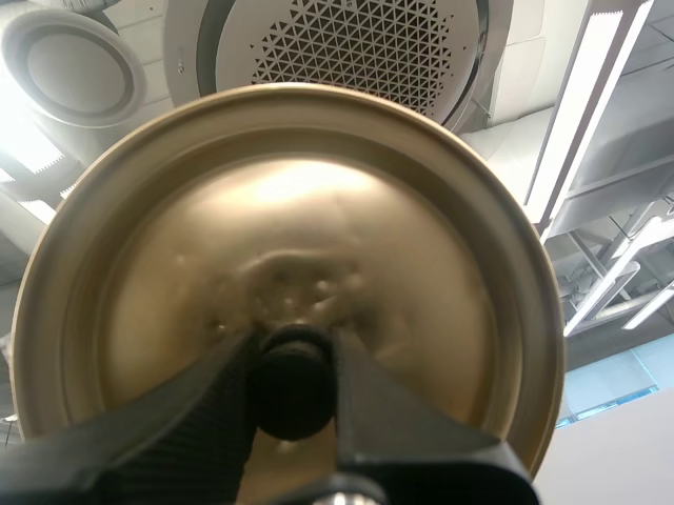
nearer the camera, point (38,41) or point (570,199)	point (38,41)
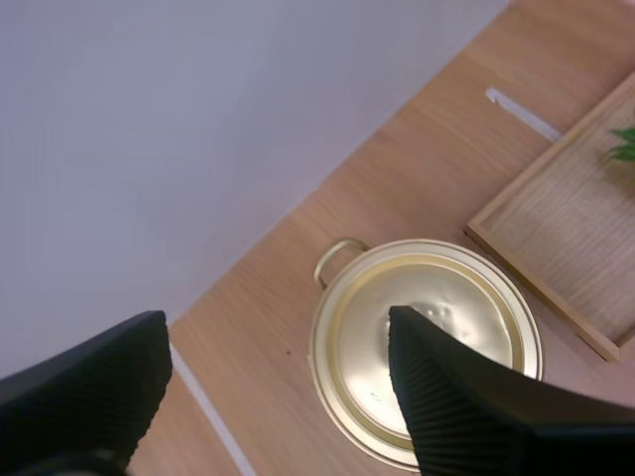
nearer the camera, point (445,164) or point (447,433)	point (447,433)
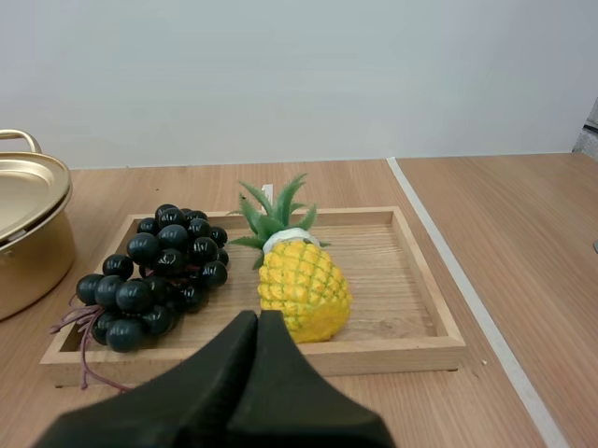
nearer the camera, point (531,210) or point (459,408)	point (459,408)
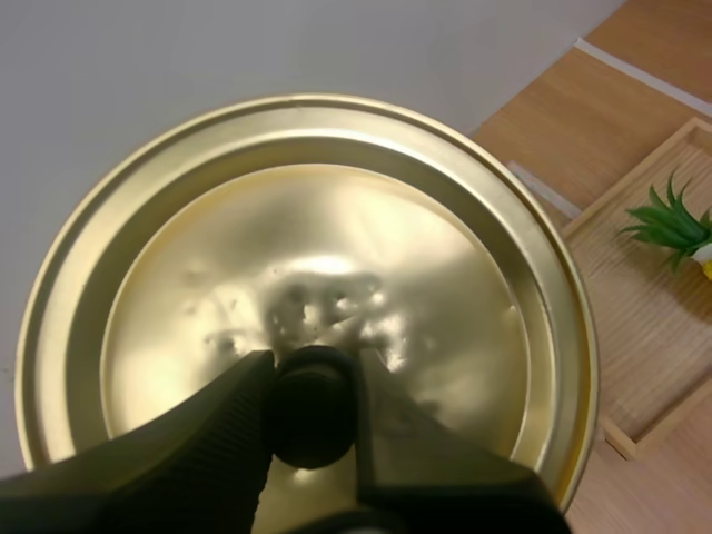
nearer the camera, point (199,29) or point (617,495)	point (199,29)
